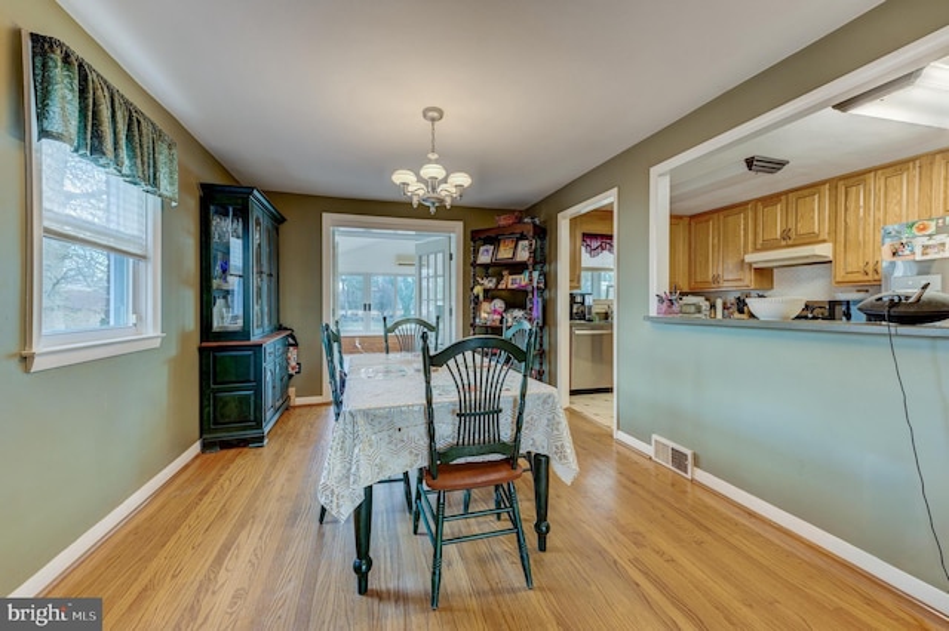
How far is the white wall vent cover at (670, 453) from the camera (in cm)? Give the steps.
Edges: (651, 446), (693, 466)
Actual span ~ 32.9 cm
Span in the image = sqrt((693 - 651)**2 + (466 - 446)**2) = 47 px
Focal length ~ 390 px
Depth = focal length * actual span / span in the image = 390 * 32.9 / 47 = 273.0 cm
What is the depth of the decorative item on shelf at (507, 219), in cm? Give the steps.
Edges: (496, 222), (522, 215)
Actual span ~ 32.8 cm
Span in the image = sqrt((522 - 496)**2 + (222 - 215)**2) = 27 px
Depth = focal length * actual span / span in the image = 390 * 32.8 / 27 = 473.8 cm
